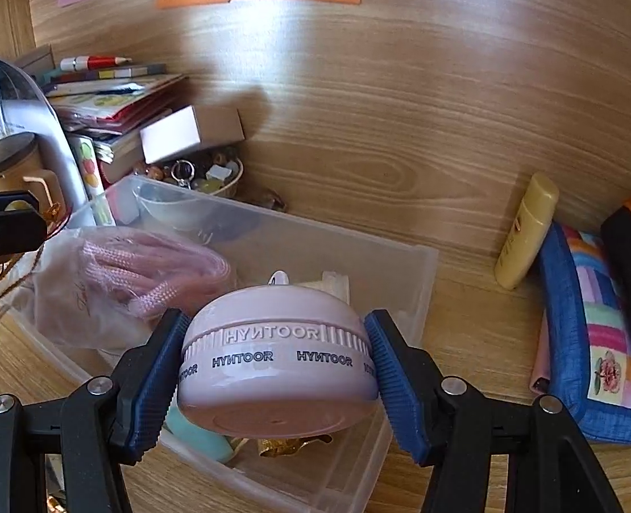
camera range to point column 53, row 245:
17.6 cm
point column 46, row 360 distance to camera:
20.4 cm
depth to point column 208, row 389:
8.0 cm
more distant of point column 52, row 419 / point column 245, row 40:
point column 245, row 40
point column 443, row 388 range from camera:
7.8 cm
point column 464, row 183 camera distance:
29.5 cm
